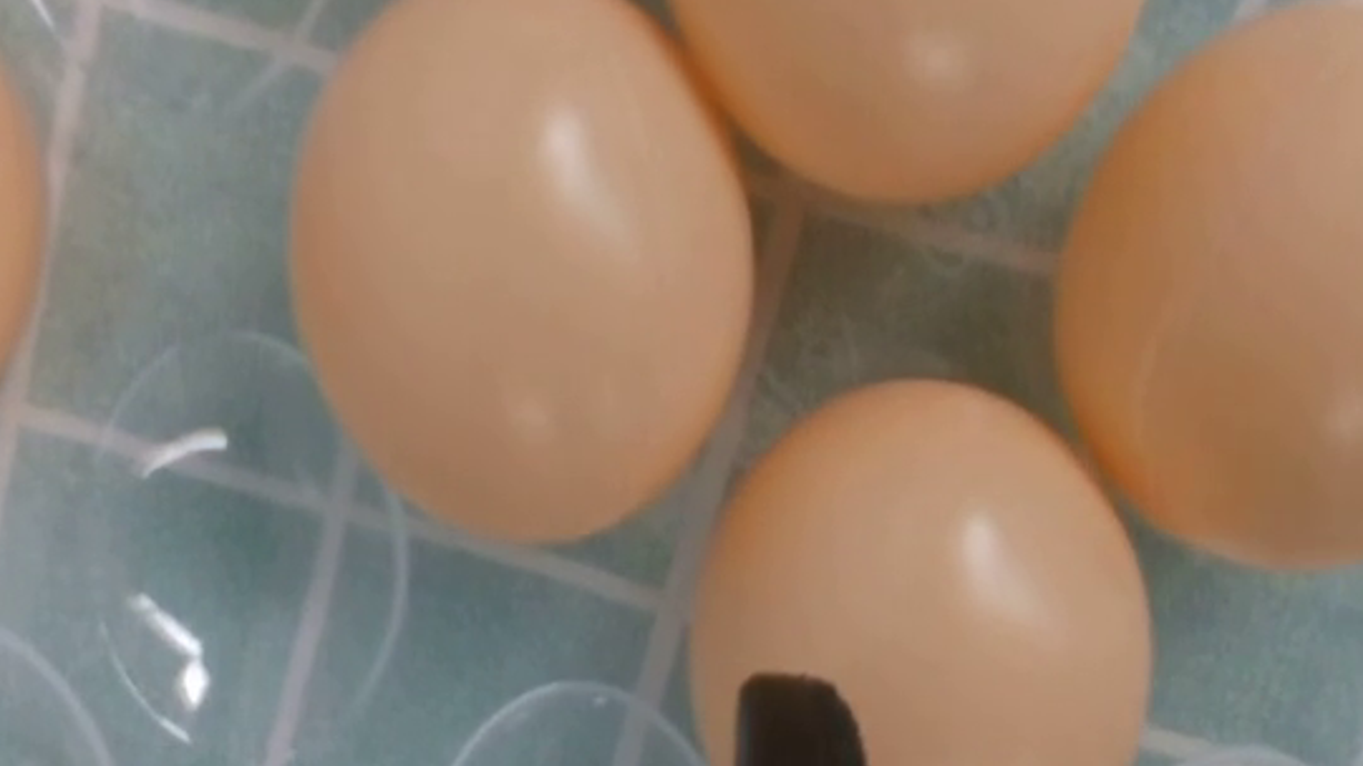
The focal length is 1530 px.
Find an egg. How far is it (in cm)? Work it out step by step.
Location: (923, 631)
Endpoints: (725, 508), (1132, 760)
Size in the image = √((1132 - 725)² + (760 - 508)²) = 479 px
Physical size ≈ 4.2 cm
Distance from the camera = focal length × physical size / size in the image = 1530 × 4.2 / 479 = 13.4 cm
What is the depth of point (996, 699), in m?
0.13
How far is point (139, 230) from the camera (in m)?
0.17
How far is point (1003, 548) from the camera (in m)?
0.13
